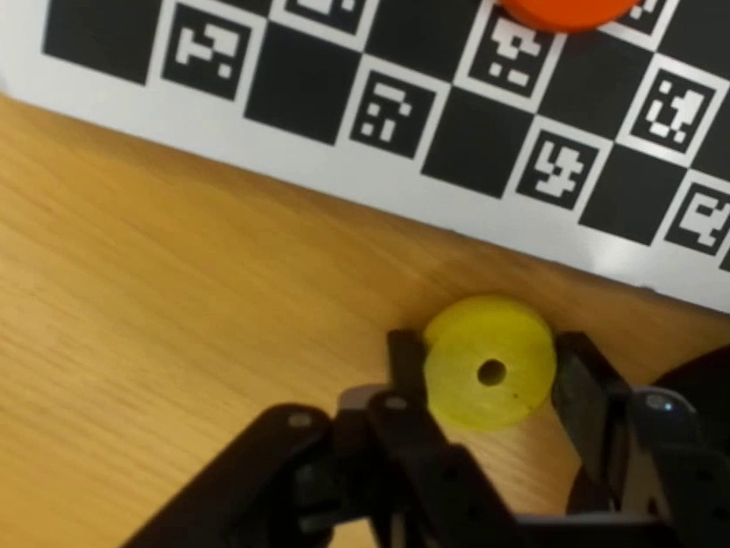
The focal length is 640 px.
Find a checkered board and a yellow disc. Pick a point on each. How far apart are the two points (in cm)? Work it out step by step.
Checkered board: at (664, 147), depth ≈ 14.6 cm
Yellow disc: at (489, 339), depth ≈ 16.0 cm
Offset across the image ≈ 5.8 cm
Depth offset = 16.0 − 14.6 = 1.4 cm
Distance = √(offset across the image² + depth offset²) = √(5.8² + 1.4²) = 6.0 cm
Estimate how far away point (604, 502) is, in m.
0.172
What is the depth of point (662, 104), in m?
0.142
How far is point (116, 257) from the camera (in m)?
0.162
